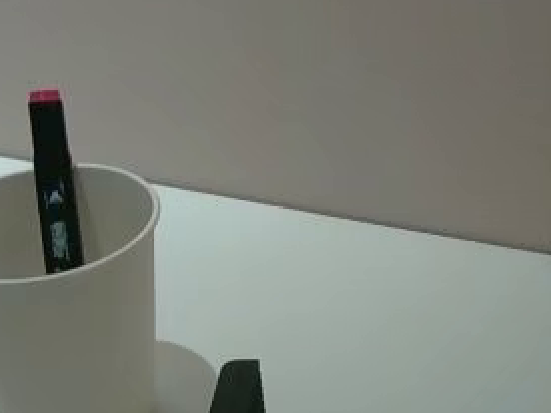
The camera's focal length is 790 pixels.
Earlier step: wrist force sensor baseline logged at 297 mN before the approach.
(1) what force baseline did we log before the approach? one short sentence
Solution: The logged force baseline was 297 mN.
(2) What is the depth value of the pen holder at <49, 317> (centimetres)?
Solution: Maybe 31.2 centimetres.
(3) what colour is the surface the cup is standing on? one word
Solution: White
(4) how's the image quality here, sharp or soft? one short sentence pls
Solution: It's a bit soft and low-res, with fine detail blurred.
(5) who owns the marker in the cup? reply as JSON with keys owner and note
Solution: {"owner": null, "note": "can't tell from the photo"}
